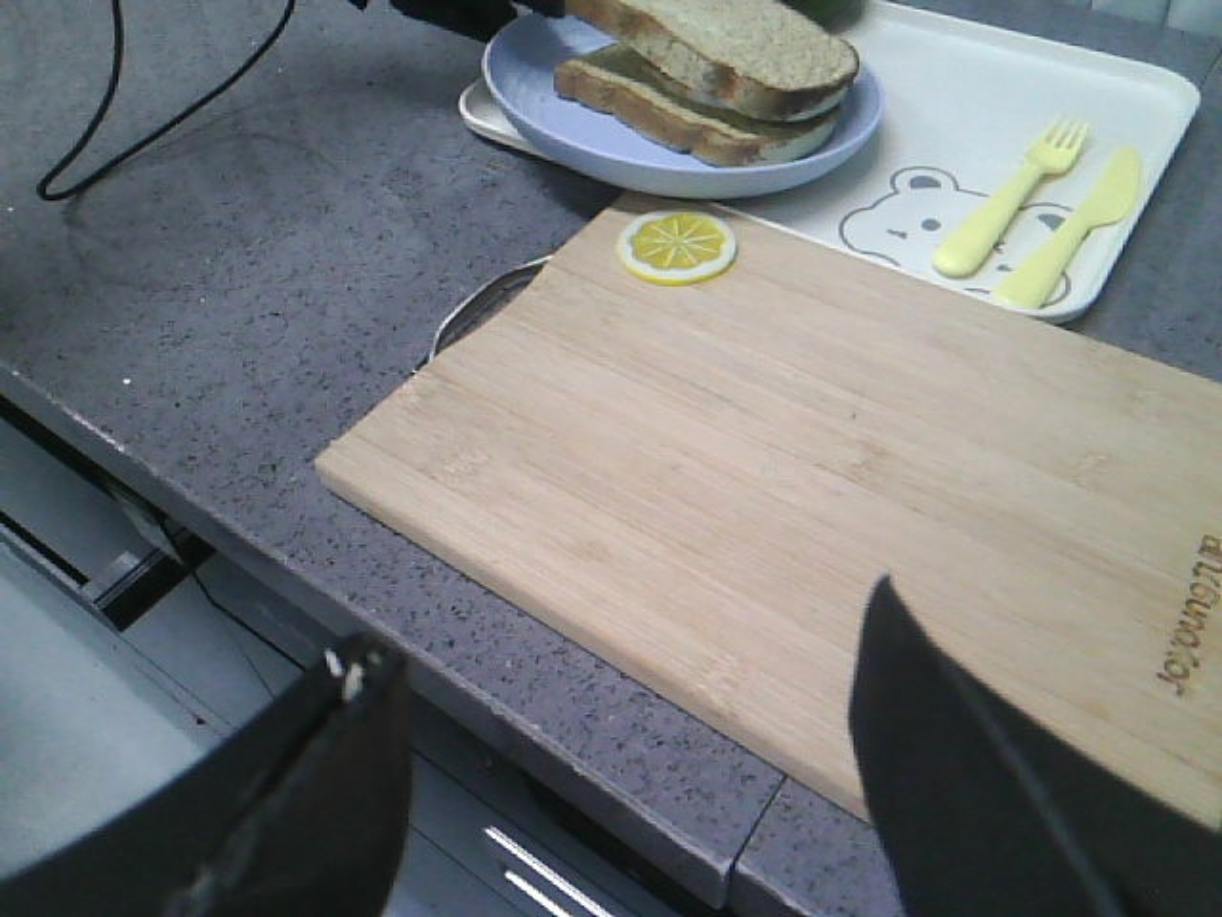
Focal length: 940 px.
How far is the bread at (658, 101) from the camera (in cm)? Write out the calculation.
Physical size ≈ 15.7 cm
Opposite edges: (555, 69), (812, 150)
Size in the image = √((812 - 555)² + (150 - 69)²) = 269 px
Depth = focal length × physical size / size in the image = 940 × 15.7 / 269 = 54.9 cm
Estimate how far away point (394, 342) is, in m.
0.449
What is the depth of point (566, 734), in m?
0.314
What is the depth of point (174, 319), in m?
0.466
